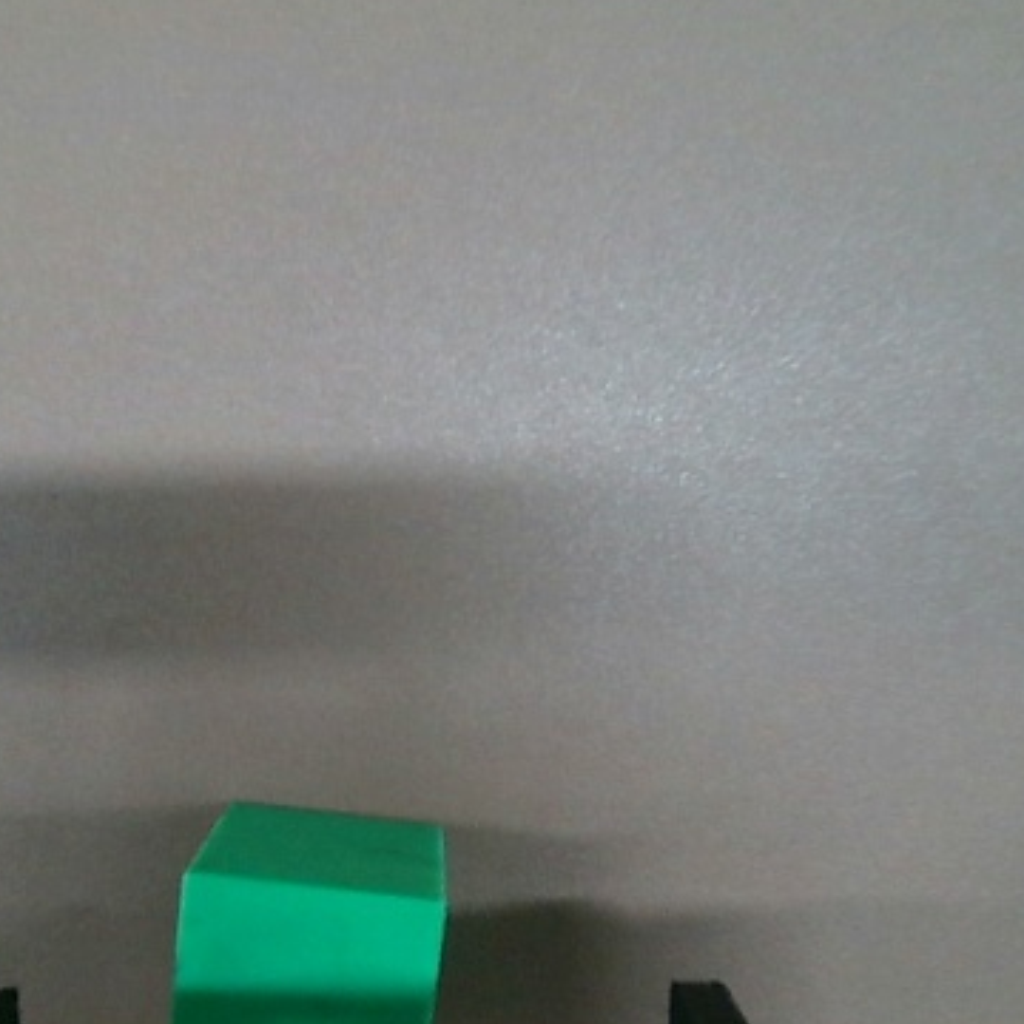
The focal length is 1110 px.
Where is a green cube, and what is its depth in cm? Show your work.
Pixel: (308, 911)
Edge pixels: (177, 954), (437, 985)
Size in the image = sqrt((437 - 177)^2 + (985 - 954)^2) = 262 px
True size: about 3.5 cm
Depth = focal length * true size / size in the image = 1110 * 3.5 / 262 = 14.8 cm
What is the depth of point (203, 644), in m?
0.173
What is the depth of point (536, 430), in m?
0.169
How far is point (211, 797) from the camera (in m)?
0.176
